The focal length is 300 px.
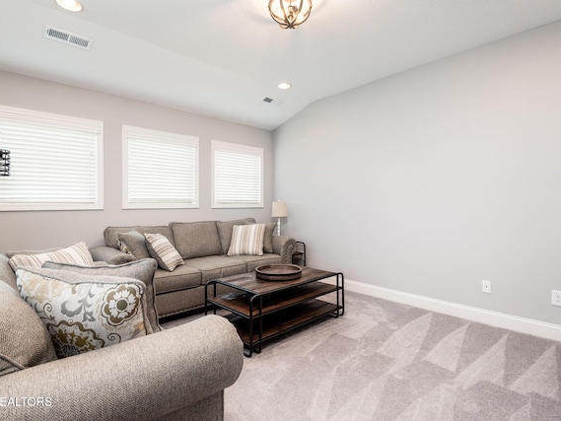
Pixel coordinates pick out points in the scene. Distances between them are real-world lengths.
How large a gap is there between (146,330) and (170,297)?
6.18ft

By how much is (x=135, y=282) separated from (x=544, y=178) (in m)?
3.27

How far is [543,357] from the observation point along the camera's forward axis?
2.29 meters

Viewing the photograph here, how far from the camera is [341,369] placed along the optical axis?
2145 millimetres

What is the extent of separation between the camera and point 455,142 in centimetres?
315

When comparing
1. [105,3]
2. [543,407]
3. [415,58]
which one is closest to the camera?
[543,407]

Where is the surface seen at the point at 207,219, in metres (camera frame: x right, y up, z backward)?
(-1.07, -0.13, -4.42)

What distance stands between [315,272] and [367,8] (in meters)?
2.37

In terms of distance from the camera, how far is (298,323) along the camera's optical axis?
2.66 m

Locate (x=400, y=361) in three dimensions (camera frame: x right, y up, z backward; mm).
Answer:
(889, -1115, -2244)

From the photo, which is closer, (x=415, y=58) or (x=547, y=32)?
(x=547, y=32)

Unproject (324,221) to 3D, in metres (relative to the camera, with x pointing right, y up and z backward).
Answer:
(0.64, -0.16, -4.39)

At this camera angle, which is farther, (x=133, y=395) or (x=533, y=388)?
(x=533, y=388)

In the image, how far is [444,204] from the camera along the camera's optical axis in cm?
323

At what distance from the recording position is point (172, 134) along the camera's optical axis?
13.2 ft

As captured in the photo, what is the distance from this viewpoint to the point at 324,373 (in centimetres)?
209

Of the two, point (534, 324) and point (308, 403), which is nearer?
point (308, 403)

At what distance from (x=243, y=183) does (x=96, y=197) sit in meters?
2.09

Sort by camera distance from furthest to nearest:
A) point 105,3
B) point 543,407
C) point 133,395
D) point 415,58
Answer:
point 415,58 > point 105,3 > point 543,407 > point 133,395

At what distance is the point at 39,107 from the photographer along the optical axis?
3.05 meters

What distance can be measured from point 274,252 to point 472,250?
232 centimetres

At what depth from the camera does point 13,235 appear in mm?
2937

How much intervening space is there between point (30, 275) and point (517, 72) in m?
3.82
